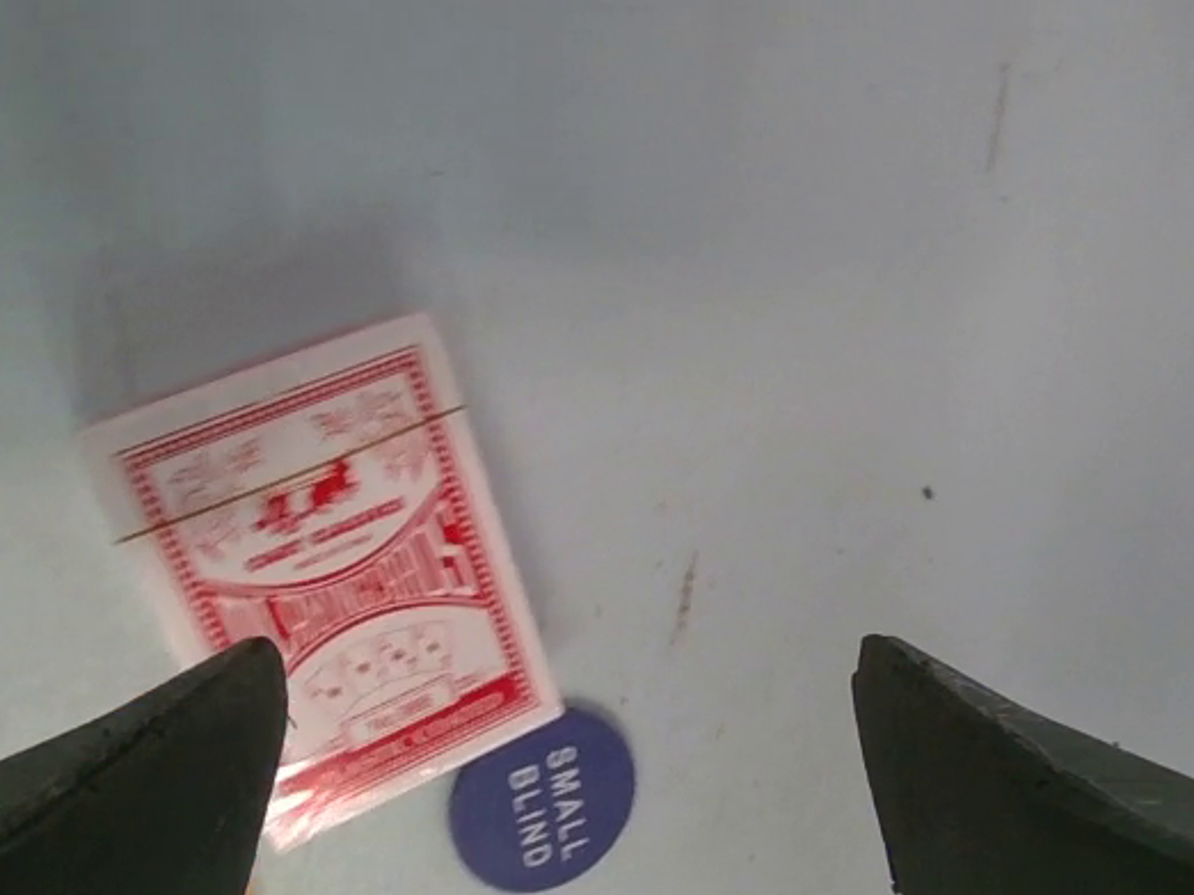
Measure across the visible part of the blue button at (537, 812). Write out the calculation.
Real span ≈ 4.7 cm
Endpoints: (460, 854), (631, 762)
Apparent span = √((631 - 460)² + (854 - 762)²) = 194 px
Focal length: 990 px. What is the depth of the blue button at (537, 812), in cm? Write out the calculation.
Depth = focal length · real span / apparent span = 990 · 4.7 / 194 = 24.0 cm
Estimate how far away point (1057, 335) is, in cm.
26.6
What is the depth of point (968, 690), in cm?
11.8
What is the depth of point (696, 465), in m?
0.230
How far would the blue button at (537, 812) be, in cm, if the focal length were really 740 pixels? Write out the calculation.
Depth = focal length · real span / apparent span = 740 · 4.7 / 194 = 17.9 cm
